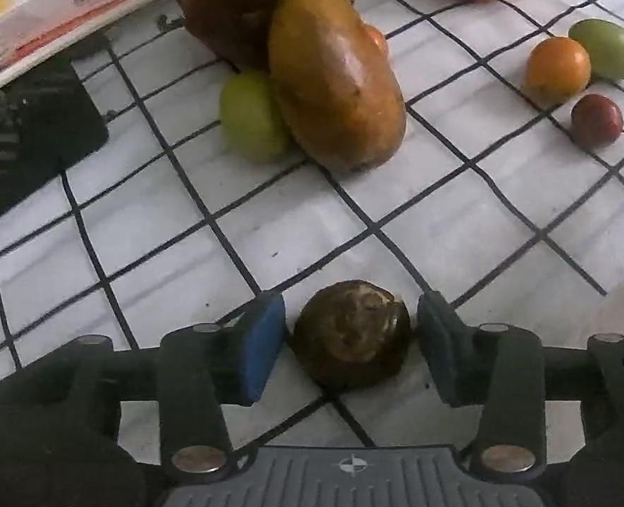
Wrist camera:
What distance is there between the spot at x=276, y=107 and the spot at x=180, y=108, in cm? I get 6.0 cm.
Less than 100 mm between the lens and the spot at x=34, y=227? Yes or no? no
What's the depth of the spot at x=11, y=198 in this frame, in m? 0.204 m, roughly.
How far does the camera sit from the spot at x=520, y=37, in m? 0.225 m from the camera.
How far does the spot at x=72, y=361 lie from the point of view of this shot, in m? The depth is 0.090 m.
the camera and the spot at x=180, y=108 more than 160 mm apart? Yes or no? yes
